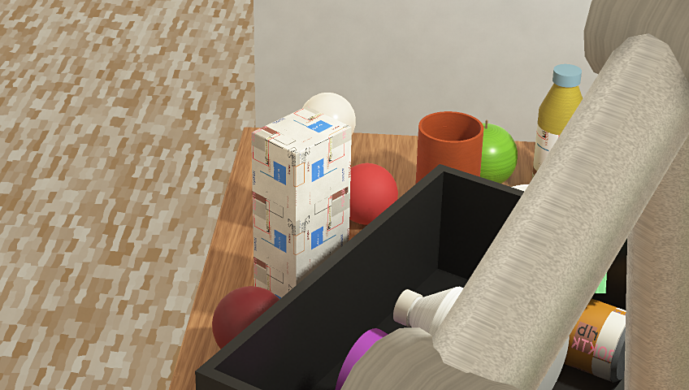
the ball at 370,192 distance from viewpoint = 1.51 m.
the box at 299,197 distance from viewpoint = 1.31 m.
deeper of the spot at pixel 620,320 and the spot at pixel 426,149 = The spot at pixel 426,149.
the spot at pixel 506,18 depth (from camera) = 1.83 m.
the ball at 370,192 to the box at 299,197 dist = 0.21 m.
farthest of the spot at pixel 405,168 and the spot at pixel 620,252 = The spot at pixel 405,168.
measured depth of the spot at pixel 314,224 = 1.35 m.
